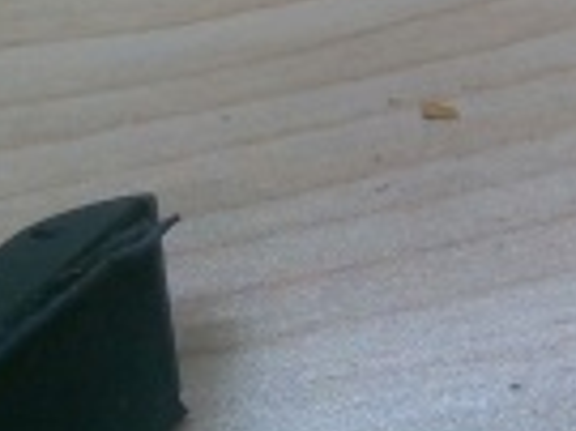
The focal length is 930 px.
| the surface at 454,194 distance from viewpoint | 4.3 inches. |
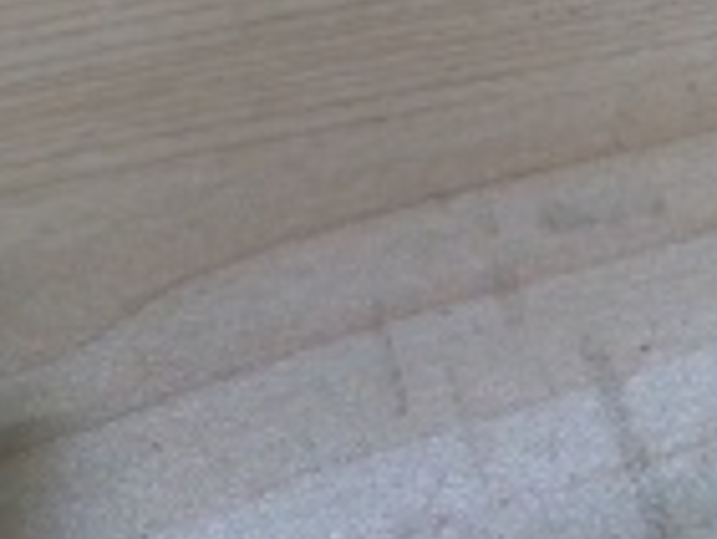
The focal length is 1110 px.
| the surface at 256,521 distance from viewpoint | 4.0 inches. |
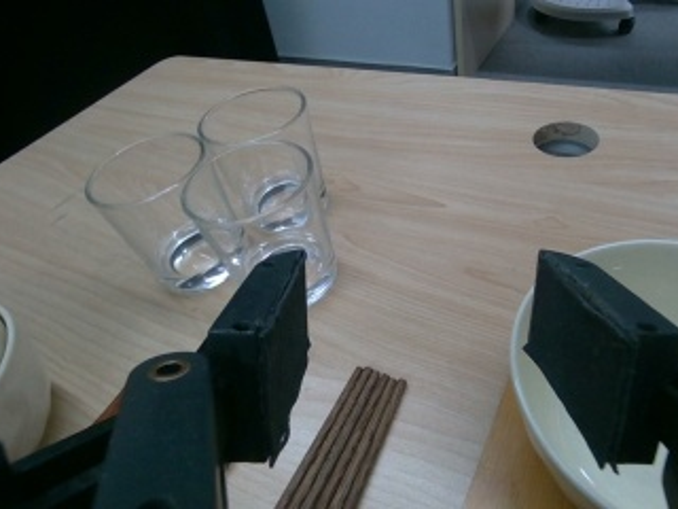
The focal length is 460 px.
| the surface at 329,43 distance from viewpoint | 68.6 inches. |
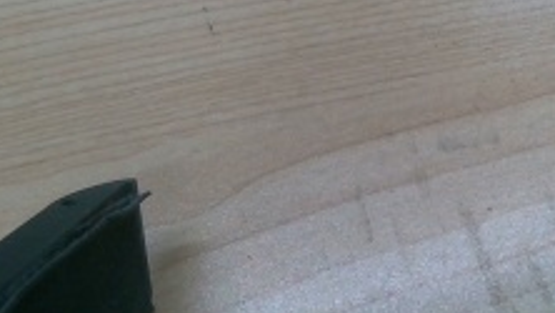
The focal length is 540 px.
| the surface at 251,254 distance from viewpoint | 4.2 inches. |
